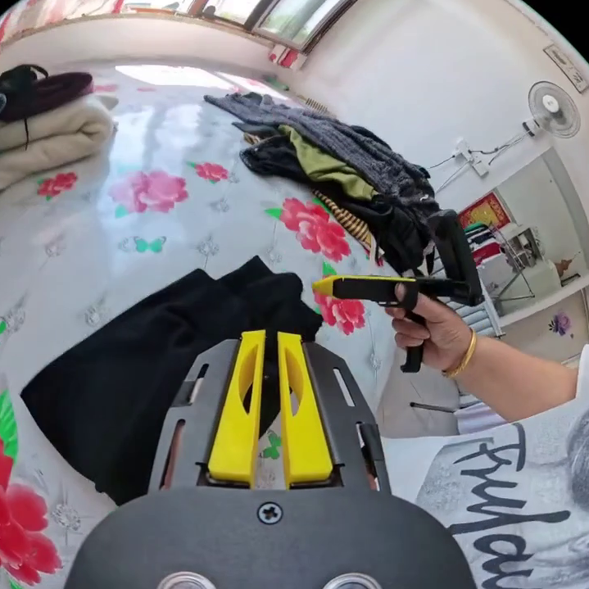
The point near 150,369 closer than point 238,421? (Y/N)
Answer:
N
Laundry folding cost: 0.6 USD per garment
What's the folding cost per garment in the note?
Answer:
It's 0.6 USD per garment.
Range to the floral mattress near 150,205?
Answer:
From the lens, the floral mattress near 150,205 is about 33.8 centimeters away.
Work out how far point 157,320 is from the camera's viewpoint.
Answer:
Point 157,320 appears at a camera distance of 23.9 centimeters.
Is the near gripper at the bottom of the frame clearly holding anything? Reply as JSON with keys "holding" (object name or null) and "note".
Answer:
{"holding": null, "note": "jaws are apart, above the bed by the dark fabric; no clear grasp visible"}
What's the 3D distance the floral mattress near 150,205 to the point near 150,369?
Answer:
Going straight from the floral mattress near 150,205 to the point near 150,369 covers 28.4 centimeters.
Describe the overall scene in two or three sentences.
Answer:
A bedroom seen through a wide-angle lens, with a bed covered in a shiny white sheet printed with flowers and clothes lying on it. A person on the right holds a black and yellow hand-held gripper, and a second gripper with yellow jaws is at the bottom of the view. A window is at the top and a white fan is on the wall.
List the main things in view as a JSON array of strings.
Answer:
["floral bed cover", "folded black garment", "pile of clothes", "folded beige blanket", "near gripper with yellow jaws", "hand-held gripper", "person's hand", "gold bracelet", "white printed shirt", "wall fan", "window"]
